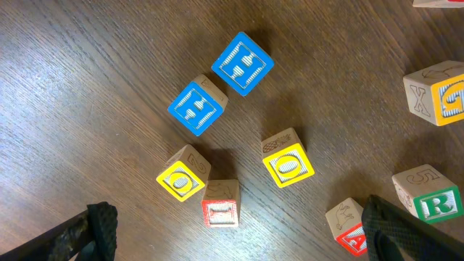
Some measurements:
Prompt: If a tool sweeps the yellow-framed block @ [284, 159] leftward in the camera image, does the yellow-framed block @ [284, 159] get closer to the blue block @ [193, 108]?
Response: yes

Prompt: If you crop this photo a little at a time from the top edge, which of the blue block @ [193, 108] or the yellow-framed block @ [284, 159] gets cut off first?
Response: the blue block

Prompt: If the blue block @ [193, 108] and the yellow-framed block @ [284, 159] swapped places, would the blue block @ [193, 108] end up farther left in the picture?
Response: no

